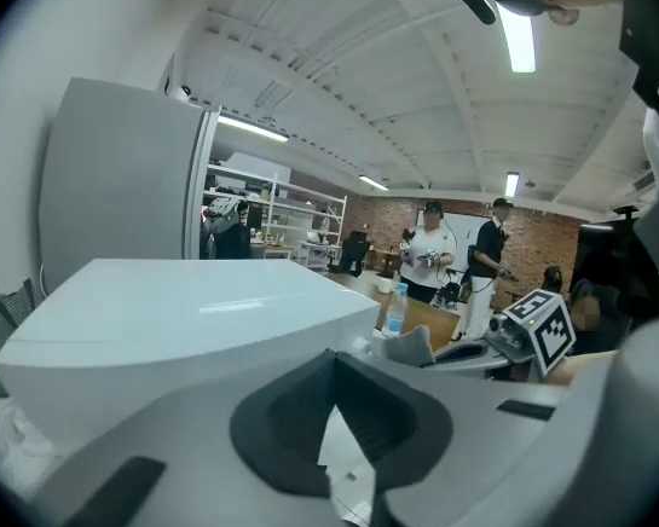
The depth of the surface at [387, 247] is 6.15m.
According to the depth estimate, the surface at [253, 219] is 3.46m from the camera.
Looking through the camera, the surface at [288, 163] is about 4.83m away.
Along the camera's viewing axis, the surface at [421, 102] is 2.05m out.
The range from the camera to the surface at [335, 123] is 3.20m.
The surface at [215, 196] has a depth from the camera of 3.37m.
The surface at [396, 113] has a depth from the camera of 2.51m.
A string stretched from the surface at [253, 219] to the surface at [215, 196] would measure 1.02m.
